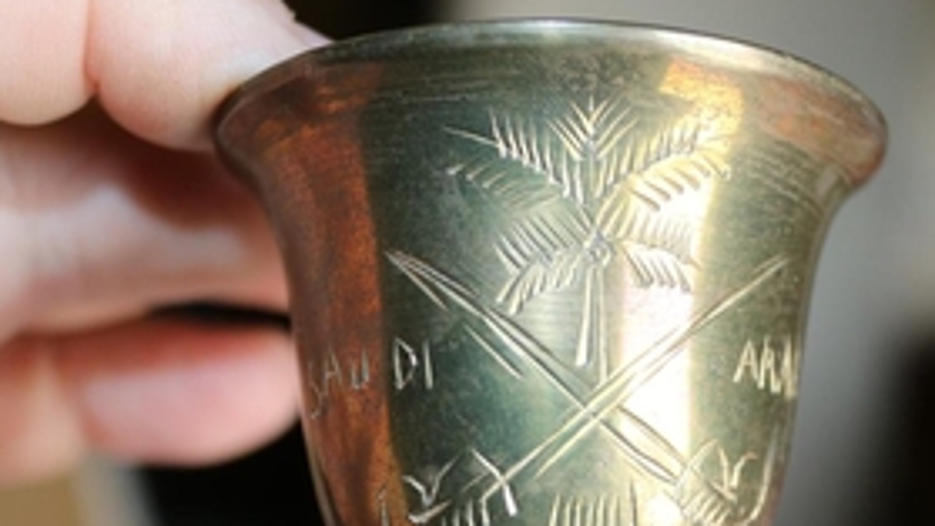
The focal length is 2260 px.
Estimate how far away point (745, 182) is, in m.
0.186
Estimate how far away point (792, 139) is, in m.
0.187
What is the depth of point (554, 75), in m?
0.177
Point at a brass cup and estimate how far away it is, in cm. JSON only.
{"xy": [551, 316], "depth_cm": 18.2}
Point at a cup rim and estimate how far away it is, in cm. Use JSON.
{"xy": [568, 31], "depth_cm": 17.3}
